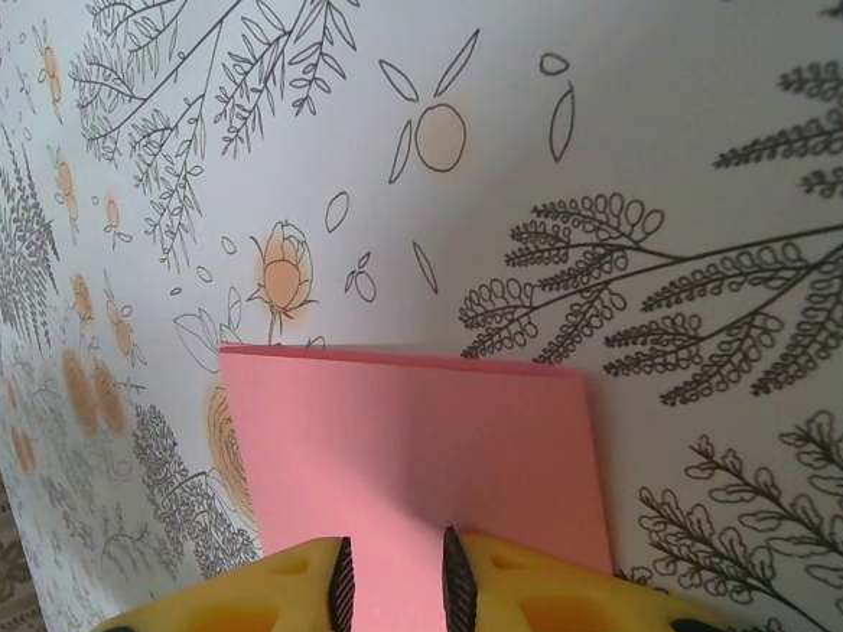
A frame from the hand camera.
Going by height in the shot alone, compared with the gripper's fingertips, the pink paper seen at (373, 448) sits higher.
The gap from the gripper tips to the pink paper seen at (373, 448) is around 20 mm.
